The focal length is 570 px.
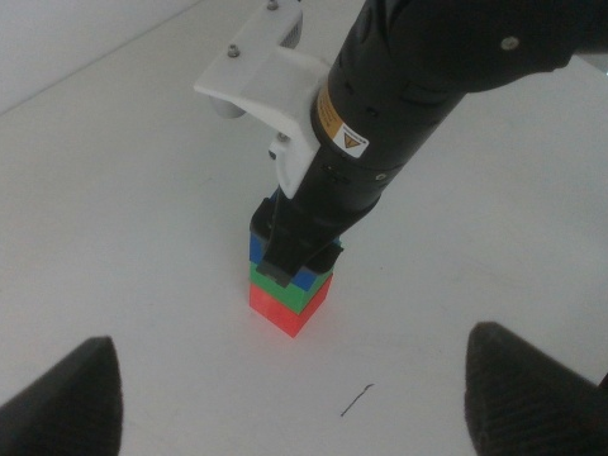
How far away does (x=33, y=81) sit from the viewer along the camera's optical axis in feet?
1.964

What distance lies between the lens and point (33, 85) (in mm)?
603

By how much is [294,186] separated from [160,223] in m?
0.294

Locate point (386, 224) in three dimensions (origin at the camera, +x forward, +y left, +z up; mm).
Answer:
(580, -84, 3)

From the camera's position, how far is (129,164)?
60.3cm

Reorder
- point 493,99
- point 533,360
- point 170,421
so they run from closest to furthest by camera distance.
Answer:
point 533,360, point 170,421, point 493,99

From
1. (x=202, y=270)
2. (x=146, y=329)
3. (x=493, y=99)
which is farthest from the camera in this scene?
(x=493, y=99)

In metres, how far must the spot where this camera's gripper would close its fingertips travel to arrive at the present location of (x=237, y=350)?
0.394

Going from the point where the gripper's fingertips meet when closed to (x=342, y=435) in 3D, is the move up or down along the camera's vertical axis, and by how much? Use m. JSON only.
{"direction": "down", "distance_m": 0.139}

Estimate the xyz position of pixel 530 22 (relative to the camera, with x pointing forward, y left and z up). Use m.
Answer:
(0.184, -0.071, 0.065)

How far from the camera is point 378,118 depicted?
0.791ft

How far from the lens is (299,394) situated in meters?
0.483

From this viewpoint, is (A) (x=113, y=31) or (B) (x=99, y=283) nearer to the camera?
(B) (x=99, y=283)

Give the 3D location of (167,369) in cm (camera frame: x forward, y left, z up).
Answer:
(48.8, 11.7, -12.1)

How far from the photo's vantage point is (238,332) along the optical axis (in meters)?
0.510

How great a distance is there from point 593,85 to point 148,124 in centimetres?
52.4

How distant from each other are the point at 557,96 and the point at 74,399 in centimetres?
70.5

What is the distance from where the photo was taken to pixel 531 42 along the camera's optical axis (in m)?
0.189

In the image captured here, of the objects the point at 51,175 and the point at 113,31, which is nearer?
the point at 51,175

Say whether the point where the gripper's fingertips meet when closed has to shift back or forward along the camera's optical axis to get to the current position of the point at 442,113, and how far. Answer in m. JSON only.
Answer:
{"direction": "forward", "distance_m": 0.122}

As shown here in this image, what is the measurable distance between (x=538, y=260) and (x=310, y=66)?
1.217ft

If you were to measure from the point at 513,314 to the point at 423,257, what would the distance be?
0.095m

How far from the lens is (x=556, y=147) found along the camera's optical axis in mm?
645

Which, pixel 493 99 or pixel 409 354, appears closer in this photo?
pixel 409 354

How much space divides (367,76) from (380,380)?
32.8 cm

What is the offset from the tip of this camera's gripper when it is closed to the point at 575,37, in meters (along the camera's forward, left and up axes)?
(0.069, -0.087, 0.090)

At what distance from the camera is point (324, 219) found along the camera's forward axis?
315mm
